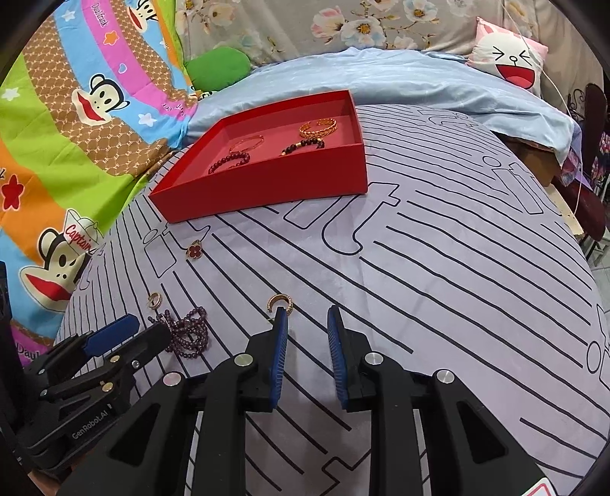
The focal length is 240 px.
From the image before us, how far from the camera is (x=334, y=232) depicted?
18.8cm

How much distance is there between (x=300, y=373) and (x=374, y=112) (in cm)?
40.1

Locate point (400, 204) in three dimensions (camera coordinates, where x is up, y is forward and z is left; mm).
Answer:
(46, 191, -82)

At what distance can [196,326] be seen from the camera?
0.16m

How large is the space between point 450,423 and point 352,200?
0.19 meters

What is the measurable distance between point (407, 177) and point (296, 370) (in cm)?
19.9

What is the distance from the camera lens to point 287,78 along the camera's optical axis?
0.60 m

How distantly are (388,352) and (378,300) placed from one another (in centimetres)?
3.5

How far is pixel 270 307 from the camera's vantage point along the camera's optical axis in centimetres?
16.0

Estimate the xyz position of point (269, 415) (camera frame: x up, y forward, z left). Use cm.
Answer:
(-9.2, 11.4, 2.2)

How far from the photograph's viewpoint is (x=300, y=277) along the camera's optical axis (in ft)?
0.56

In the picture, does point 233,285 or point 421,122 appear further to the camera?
point 421,122

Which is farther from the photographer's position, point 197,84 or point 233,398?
point 197,84

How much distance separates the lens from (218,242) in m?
0.22

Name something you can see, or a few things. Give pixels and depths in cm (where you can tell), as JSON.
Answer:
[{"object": "blue sheet", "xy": [381, 73], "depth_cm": 47.1}, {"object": "striped lilac cloth", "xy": [458, 267], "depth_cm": 14.1}, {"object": "red tray", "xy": [267, 187], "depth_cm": 21.0}, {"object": "red flower", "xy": [195, 250], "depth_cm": 21.0}, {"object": "gold hoop earring", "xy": [154, 300]}, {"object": "dark purple bead necklace", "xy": [189, 334]}]

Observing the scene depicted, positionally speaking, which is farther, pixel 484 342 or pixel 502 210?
pixel 502 210

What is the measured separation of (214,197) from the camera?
8.80 inches

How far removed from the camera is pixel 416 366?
0.369 feet
